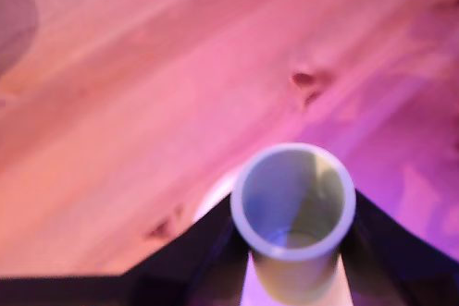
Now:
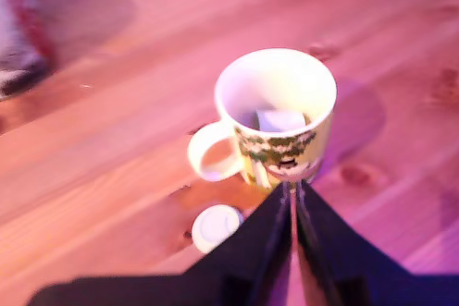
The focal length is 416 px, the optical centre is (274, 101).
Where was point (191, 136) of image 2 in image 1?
[149, 239]
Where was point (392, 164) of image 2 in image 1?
hidden
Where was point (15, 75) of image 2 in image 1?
out of view
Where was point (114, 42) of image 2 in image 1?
[13, 74]
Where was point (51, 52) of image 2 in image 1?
out of view
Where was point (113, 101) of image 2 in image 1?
[27, 185]
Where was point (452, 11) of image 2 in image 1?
out of view
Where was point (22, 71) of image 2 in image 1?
out of view
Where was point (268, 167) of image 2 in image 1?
out of view
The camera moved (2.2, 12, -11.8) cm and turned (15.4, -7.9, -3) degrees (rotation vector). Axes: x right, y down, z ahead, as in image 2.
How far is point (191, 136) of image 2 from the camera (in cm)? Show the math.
Same point in image 1: (149, 239)
Lens distortion: small
With the camera's turn undone = (149, 239) rotated by (-15.4, 7.9, 3) degrees = (186, 365)
Disparity in y = 365 - 136 = 229 px
Pixels from centre = 365 - 101 = 264 px
Depth = (focal length · move down - pixels from centre · move ahead) / disparity = (416 · 12 - 264 · (-11.8)) / 229 = (4992 - (-3115.2)) / 229 = 8107.2 / 229 = 35.4 cm
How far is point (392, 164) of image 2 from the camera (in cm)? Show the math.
Same point in image 1: hidden, so can't triangulate
Estimated depth ≈ 33.0 cm
